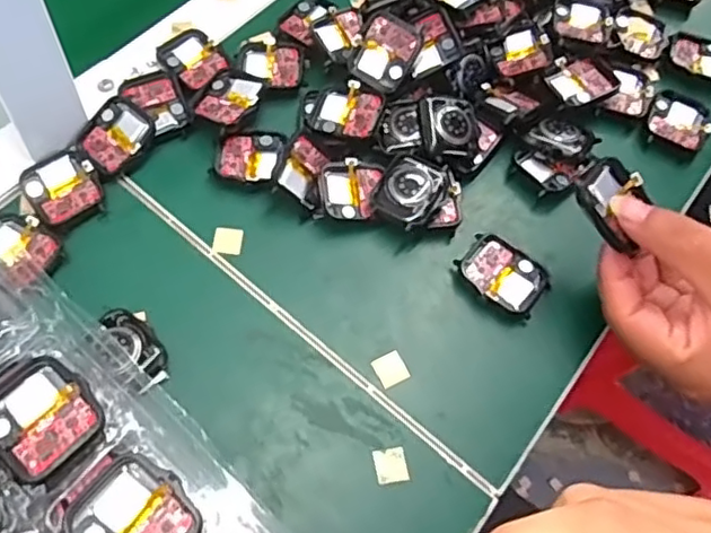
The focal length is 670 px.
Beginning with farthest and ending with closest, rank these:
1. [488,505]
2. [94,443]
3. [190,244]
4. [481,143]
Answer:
1. [481,143]
2. [190,244]
3. [488,505]
4. [94,443]

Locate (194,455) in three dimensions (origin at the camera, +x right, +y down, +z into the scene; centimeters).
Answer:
(-6.7, 7.7, 28.3)

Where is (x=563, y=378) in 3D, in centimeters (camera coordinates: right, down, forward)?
(10.9, 5.8, 36.8)

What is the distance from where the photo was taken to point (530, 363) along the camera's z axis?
0.368m

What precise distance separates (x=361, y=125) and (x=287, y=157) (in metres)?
0.050

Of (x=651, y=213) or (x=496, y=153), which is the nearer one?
(x=651, y=213)

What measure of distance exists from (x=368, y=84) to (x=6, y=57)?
20.2cm

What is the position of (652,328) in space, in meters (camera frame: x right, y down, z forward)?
(0.142, 0.029, 0.337)

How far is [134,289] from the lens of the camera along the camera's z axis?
357 mm

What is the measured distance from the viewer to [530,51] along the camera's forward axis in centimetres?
43.7

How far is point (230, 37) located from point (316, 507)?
29.1 centimetres

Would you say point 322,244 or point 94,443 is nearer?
point 94,443

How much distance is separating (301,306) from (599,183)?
0.544 ft

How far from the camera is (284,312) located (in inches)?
14.34

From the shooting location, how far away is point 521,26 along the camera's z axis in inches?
17.48

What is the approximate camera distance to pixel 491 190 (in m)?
0.416

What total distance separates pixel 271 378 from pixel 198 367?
1.49 inches

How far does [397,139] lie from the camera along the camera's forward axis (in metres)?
0.400

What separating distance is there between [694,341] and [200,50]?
325mm

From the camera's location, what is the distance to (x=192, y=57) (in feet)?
1.375

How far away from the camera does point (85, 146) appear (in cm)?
38.3

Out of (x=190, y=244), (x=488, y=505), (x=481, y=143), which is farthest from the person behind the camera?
(x=481, y=143)

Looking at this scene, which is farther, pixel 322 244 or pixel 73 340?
pixel 322 244
